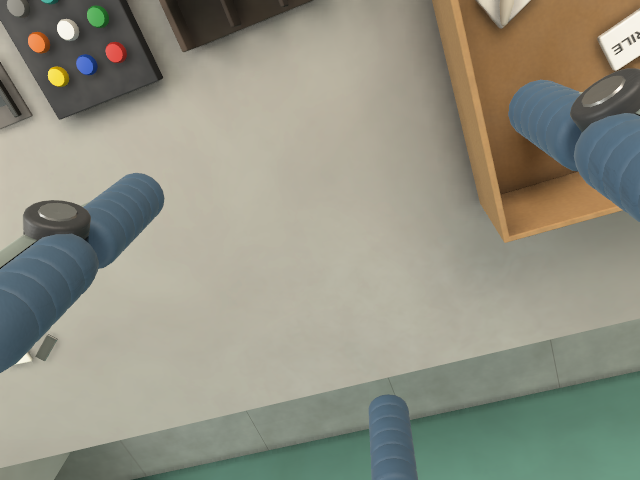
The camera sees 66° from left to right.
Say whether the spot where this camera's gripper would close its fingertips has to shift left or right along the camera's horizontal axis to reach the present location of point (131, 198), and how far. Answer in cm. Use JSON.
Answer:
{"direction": "left", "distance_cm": 6.5}

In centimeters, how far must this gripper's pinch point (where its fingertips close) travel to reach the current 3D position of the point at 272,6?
54.5

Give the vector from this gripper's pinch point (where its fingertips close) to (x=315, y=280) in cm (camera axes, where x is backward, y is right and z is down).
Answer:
(-63.8, -1.8, 6.2)

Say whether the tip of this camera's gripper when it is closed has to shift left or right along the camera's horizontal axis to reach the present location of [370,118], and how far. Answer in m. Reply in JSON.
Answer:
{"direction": "right", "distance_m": 0.060}

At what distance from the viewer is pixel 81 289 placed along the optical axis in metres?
0.114

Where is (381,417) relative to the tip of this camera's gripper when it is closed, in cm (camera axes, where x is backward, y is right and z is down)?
(-1.7, 1.3, 6.2)

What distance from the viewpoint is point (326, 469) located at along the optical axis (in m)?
1.900

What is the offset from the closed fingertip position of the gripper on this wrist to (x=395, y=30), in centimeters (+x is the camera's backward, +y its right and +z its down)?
(-46.2, 8.7, -27.4)

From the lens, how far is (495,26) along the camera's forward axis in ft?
2.012

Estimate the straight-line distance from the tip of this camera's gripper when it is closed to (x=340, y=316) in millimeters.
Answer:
680

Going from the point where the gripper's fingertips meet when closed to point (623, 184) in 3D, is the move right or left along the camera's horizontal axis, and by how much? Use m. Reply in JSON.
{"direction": "right", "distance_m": 0.041}

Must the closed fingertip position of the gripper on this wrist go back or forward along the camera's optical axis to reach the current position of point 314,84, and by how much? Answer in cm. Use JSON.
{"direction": "forward", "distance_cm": 49.8}

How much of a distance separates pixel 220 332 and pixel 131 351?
176 millimetres

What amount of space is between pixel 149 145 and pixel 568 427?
1.680m

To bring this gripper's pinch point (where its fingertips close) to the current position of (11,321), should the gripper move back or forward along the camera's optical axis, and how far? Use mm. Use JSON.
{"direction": "back", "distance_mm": 75}

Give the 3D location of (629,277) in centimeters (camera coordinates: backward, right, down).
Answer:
(-77.1, 48.8, 5.9)

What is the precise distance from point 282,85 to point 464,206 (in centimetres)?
31.8

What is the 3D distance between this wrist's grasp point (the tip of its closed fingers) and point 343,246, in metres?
0.608

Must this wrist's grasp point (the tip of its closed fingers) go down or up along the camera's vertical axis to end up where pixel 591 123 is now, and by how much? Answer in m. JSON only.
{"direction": "up", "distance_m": 0.028}

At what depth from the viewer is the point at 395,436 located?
175mm
